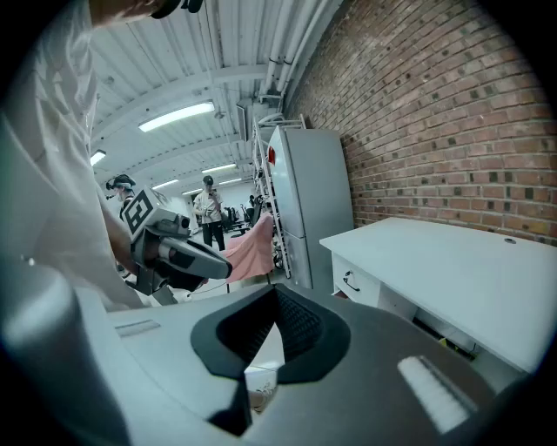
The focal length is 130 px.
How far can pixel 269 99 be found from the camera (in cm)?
183.7

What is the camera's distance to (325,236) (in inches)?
41.69

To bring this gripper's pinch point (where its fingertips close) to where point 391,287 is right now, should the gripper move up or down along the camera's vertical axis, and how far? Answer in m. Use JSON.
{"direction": "down", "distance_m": 0.123}

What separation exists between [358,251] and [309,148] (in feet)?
2.753

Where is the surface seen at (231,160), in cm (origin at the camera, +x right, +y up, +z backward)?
(-174.2, 229.2, -452.2)

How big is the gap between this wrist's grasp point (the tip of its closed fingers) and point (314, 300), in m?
0.042

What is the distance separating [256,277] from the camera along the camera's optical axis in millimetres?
1819

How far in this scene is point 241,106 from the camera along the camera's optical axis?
181.6 centimetres

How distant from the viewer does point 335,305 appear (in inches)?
2.81

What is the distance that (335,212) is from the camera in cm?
106.2

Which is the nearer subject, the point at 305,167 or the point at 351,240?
the point at 351,240

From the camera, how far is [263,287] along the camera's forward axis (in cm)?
9.9

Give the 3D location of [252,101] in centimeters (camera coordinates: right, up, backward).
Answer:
(-43.6, 205.7, -175.9)

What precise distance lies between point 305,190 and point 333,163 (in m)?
0.369

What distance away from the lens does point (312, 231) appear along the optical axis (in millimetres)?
1019

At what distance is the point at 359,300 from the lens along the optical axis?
1.609ft

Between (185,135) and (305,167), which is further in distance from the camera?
(185,135)

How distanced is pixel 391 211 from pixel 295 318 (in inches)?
42.48

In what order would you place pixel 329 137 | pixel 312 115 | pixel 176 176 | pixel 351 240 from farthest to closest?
pixel 176 176, pixel 312 115, pixel 329 137, pixel 351 240

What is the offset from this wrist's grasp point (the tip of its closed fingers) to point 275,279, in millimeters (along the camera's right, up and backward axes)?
(-32, -731, -1598)

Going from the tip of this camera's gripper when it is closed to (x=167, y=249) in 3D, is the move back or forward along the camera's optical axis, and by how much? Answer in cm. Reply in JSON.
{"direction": "forward", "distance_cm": 3.7}

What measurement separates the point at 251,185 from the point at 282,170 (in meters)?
3.907

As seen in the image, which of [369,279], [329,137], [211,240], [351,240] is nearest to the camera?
[369,279]

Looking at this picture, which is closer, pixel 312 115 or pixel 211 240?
pixel 312 115

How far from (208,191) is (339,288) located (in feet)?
7.917

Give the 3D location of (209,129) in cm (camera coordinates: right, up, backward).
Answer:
(-173.8, 232.7, -268.1)

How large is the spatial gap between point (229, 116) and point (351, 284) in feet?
11.795
